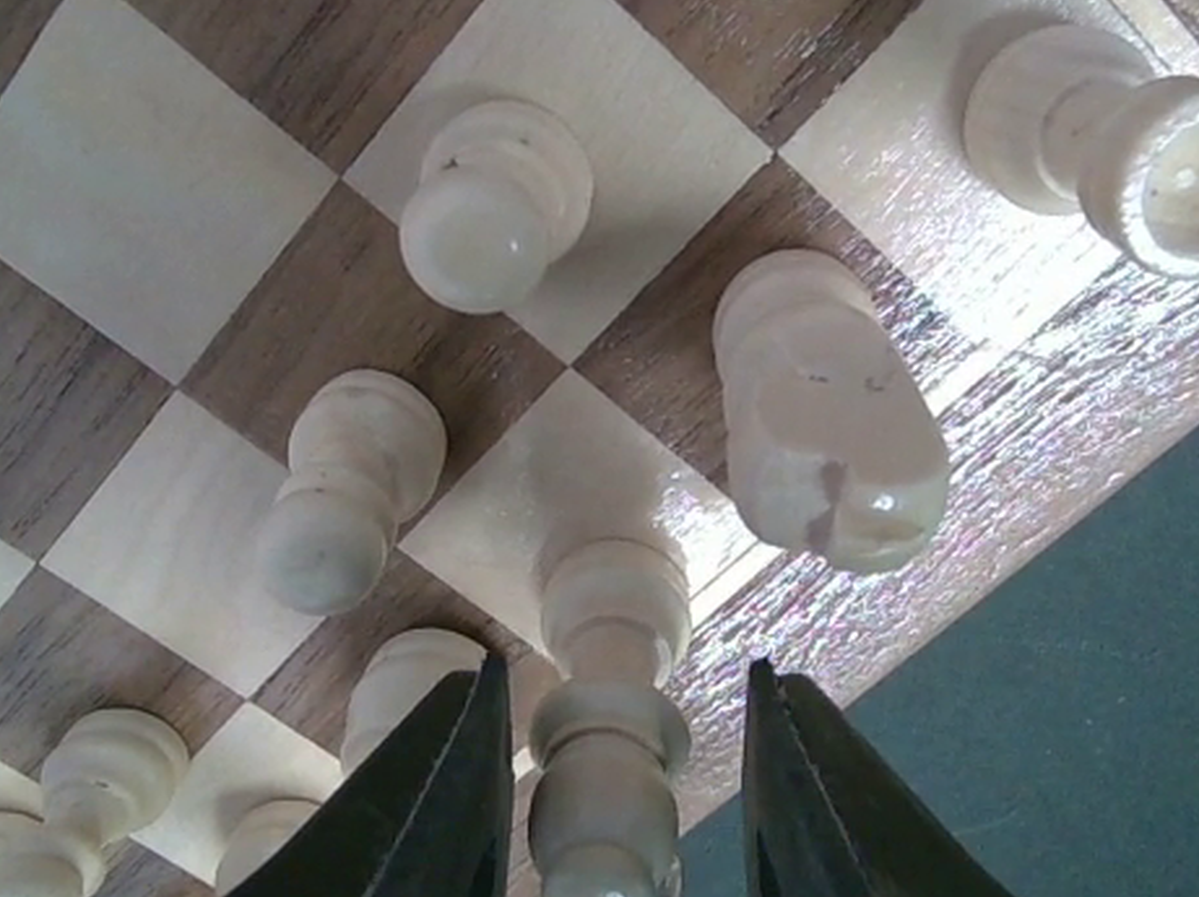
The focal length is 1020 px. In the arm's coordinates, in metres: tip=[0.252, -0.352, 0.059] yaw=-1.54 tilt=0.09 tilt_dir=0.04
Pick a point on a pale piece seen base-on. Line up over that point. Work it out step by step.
Pale piece seen base-on: pixel (1179, 170)
Where the gripper would land: (632, 722)
Offset right in the picture ~ 0.038 m
Offset up in the picture ~ 0.053 m
Picture right, in the arm's axes = (cos(yaw), sin(yaw)) = (cos(-1.54), sin(-1.54)) = (0.031, -1.000)
Picture up, in the arm's axes = (-sin(yaw), cos(yaw)) = (1.000, 0.031)
Move = offset right * picture right + offset up * picture up = 0.038 * (0.031, -1.000) + 0.053 * (1.000, 0.031) = (0.054, -0.036) m
Target = tip + move = (0.252, -0.352) + (0.054, -0.036) = (0.306, -0.388) m
Distance to move = sqrt(0.054**2 + (-0.036)**2) = 0.065 m
Already lined up (within 0.02 m)? 0.065 >= 0.02, so no
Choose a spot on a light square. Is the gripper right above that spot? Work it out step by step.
Light square: pixel (128, 183)
Where the gripper would land: (632, 722)
Offset right in the picture ~ -0.050 m
Offset up in the picture ~ 0.047 m
Picture right, in the arm's axes = (cos(yaw), sin(yaw)) = (cos(-1.54), sin(-1.54)) = (0.031, -1.000)
Picture up, in the arm's axes = (-sin(yaw), cos(yaw)) = (1.000, 0.031)
Move = offset right * picture right + offset up * picture up = -0.050 * (0.031, -1.000) + 0.047 * (1.000, 0.031) = (0.045, 0.051) m
Target = tip + move = (0.252, -0.352) + (0.045, 0.051) = (0.297, -0.301) m
Distance to move = sqrt(0.045**2 + 0.051**2) = 0.068 m
Lined up (within 0.02 m)? 0.068 >= 0.02, so no
